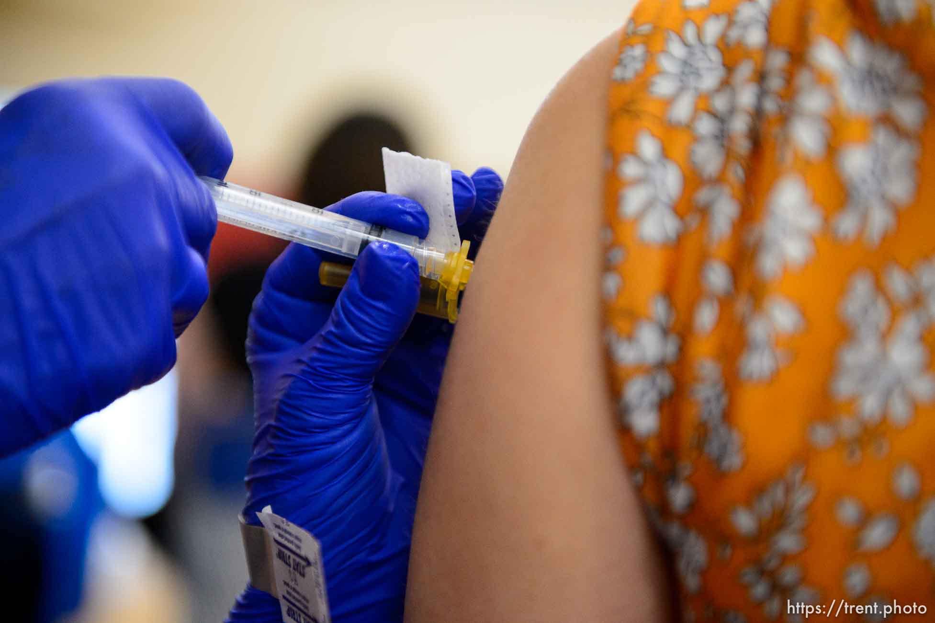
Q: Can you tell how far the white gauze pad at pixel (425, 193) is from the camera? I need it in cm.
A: 21.4 centimetres
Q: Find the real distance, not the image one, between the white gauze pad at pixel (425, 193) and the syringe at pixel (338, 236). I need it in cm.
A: 2.7 centimetres
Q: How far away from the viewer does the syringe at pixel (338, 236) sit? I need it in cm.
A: 21.8 centimetres
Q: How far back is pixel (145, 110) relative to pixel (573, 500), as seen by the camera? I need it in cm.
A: 5.7 centimetres
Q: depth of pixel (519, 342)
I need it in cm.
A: 13.9 centimetres
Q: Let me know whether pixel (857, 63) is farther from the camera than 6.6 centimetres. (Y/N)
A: Y
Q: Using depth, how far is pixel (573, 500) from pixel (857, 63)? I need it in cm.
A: 8.4 centimetres
